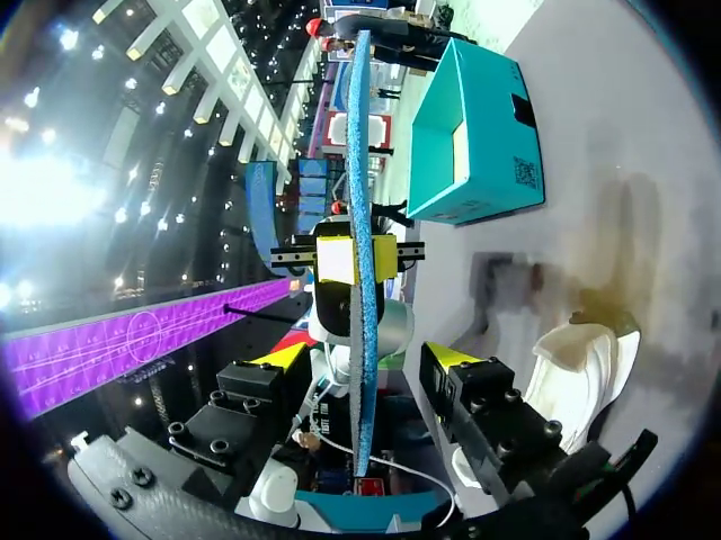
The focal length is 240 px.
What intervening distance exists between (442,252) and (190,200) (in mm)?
7010

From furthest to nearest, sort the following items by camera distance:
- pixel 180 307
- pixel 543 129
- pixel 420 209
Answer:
1. pixel 180 307
2. pixel 420 209
3. pixel 543 129

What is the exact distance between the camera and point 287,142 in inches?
307.16

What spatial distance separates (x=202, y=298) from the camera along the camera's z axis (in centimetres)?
613.4

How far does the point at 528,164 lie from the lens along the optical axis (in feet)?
0.89

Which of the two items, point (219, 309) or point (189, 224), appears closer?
point (189, 224)

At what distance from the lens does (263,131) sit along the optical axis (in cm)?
700.2

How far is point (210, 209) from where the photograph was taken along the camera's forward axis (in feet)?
19.75

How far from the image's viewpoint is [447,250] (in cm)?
68.1

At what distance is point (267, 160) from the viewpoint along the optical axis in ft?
24.64

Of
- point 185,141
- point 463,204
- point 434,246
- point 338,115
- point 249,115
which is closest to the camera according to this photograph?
point 463,204

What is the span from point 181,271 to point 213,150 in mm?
3665

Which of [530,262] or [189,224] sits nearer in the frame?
[530,262]

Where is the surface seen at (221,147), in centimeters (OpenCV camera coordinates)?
(-442.5, -340.6, 578.6)

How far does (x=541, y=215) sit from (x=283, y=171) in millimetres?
8740

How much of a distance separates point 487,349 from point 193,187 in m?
7.31

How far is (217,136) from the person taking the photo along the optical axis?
18.073 feet

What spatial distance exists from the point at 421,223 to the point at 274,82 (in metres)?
8.99

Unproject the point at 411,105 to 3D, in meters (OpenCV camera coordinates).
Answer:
(1.058, -3.553, 4.635)

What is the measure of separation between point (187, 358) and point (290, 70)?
10.59 m

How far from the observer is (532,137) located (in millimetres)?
271

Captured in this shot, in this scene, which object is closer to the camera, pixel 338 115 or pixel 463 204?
pixel 463 204

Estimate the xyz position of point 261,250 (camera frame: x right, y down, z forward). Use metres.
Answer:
(-3.596, -0.300, 7.747)
